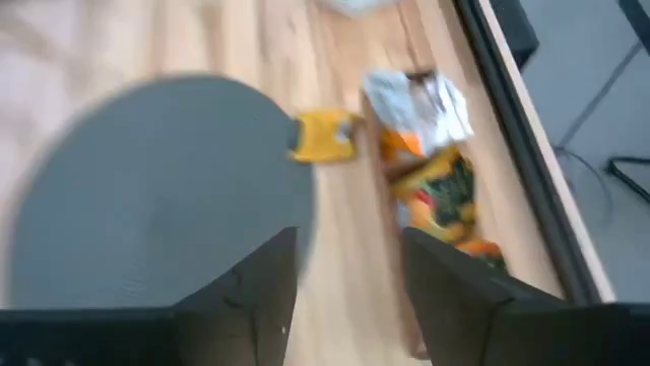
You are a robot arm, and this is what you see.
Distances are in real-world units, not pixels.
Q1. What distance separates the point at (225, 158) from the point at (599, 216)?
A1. 121.5 centimetres

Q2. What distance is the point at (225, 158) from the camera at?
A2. 38.1 centimetres

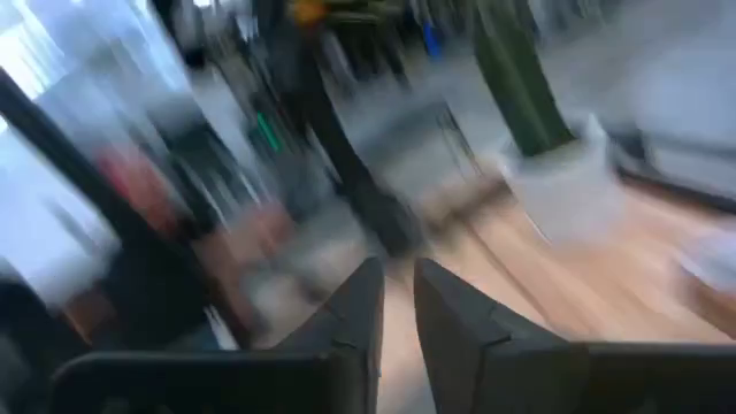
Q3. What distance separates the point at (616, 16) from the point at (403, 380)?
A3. 451.7 centimetres

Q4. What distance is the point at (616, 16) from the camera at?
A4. 364.9 centimetres

